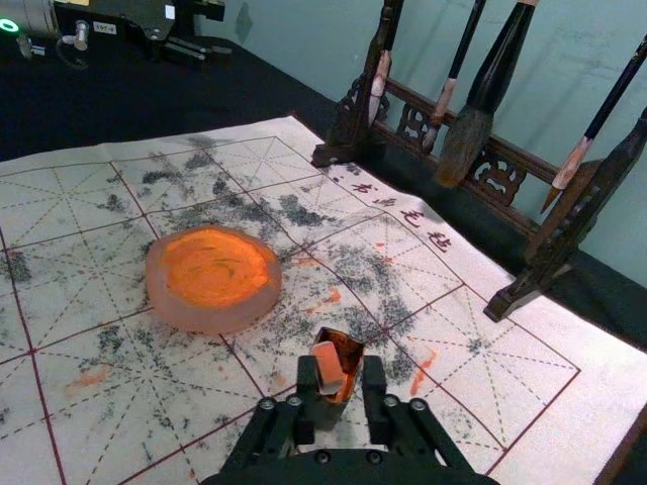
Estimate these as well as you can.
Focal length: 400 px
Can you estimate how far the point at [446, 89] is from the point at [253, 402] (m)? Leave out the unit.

0.286

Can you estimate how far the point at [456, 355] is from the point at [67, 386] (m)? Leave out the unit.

0.240

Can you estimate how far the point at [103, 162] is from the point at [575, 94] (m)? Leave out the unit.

0.465

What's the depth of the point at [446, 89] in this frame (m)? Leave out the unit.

0.336

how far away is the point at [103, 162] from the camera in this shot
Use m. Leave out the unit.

0.394

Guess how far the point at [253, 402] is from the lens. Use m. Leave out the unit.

0.226

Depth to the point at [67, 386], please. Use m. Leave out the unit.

0.216

